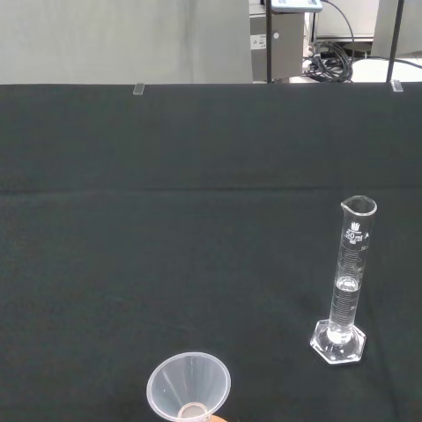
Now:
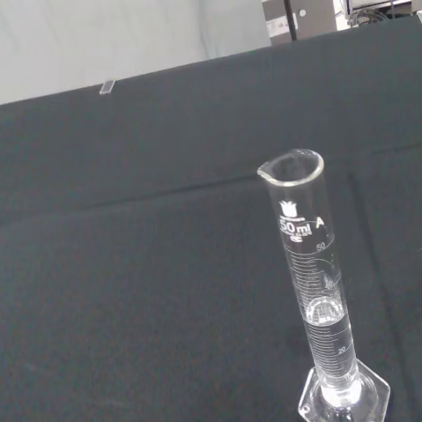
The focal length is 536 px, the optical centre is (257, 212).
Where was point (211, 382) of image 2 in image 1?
[251, 323]
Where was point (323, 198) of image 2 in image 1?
[371, 223]
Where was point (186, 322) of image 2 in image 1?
[229, 283]
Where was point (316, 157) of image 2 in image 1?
[372, 201]
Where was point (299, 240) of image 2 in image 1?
[354, 243]
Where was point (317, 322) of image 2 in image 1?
[343, 288]
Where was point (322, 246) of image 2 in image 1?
[364, 248]
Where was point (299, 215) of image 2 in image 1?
[359, 230]
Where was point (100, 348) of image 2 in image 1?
[169, 292]
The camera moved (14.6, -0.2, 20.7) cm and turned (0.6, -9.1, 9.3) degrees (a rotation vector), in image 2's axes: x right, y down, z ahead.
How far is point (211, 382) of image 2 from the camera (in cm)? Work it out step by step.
Match in image 1: (251, 323)
Lens distortion: small
Without the rotation = (251, 323) rotated by (-0.6, 9.1, -9.3) degrees = (355, 323)
Parallax in x = 355 - 211 = 144 px
Pixels from centre = 355 - 257 = 98 px
Depth = (focal length * move right - pixels from centre * move ahead) / parallax = (536 * 14.6 - 98 * 20.7) / 144 = (7825.6 - 2028.6) / 144 = 5797 / 144 = 40.3 cm
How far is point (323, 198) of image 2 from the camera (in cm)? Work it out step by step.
Match in image 1: (371, 223)
Lens distortion: small
Without the rotation = (371, 223) rotated by (-0.6, 9.1, -9.3) degrees = (464, 203)
Parallax in x = 464 - 323 = 141 px
Pixels from centre = 464 - 257 = 207 px
Depth = (focal length * move right - pixels from centre * move ahead) / parallax = (536 * 14.6 - 207 * 20.7) / 141 = (7825.6 - 4284.9) / 141 = 3540.7 / 141 = 25.1 cm
